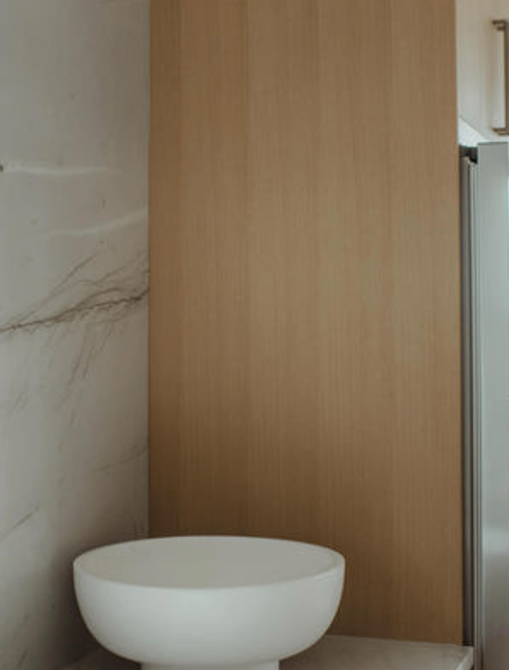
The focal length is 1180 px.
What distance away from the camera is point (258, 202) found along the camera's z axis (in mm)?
2028

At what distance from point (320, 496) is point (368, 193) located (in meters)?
0.51

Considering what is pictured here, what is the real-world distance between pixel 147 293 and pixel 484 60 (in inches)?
29.6

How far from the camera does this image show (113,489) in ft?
6.47

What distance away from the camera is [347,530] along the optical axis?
198 centimetres

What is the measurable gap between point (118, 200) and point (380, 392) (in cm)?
54

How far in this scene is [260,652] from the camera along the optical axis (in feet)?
5.25

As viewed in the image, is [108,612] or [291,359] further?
[291,359]

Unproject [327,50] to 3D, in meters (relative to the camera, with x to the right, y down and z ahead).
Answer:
(0.12, -0.48, 1.98)

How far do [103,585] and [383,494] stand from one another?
0.54 meters

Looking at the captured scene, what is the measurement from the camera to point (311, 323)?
2.00 metres

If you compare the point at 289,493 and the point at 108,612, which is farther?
the point at 289,493

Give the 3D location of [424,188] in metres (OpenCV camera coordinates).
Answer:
(0.28, -0.24, 1.93)

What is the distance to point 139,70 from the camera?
205 centimetres

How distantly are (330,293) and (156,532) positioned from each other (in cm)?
52

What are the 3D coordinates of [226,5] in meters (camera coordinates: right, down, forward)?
(-0.05, -0.57, 2.04)

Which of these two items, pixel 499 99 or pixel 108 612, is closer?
pixel 108 612

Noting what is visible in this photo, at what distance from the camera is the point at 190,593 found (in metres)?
1.56

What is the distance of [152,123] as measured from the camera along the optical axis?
6.84 ft

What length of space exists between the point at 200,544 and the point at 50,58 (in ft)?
2.59

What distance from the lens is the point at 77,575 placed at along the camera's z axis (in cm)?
168
